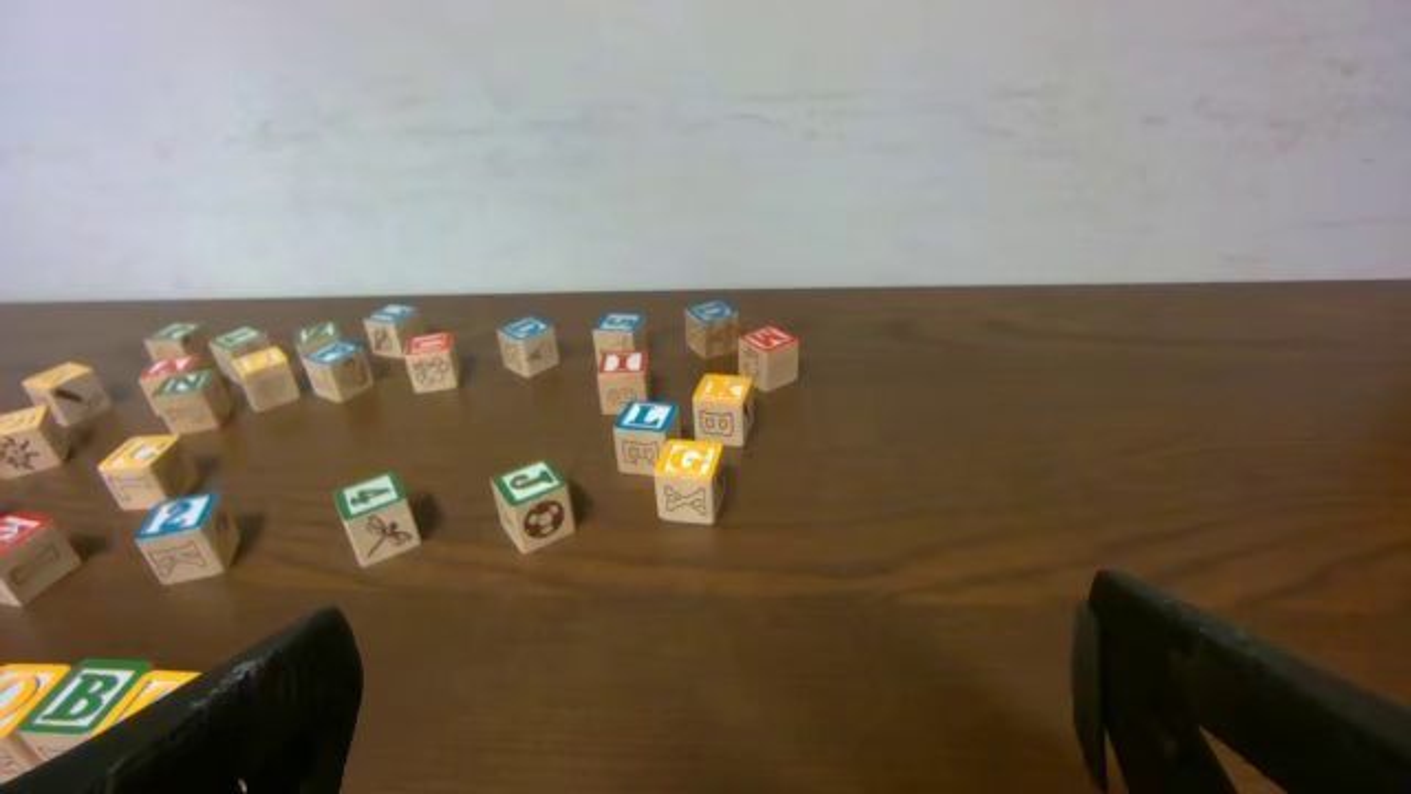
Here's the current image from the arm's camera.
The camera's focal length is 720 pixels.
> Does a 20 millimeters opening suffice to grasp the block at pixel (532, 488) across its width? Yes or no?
no
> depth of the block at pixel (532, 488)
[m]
0.35 meters
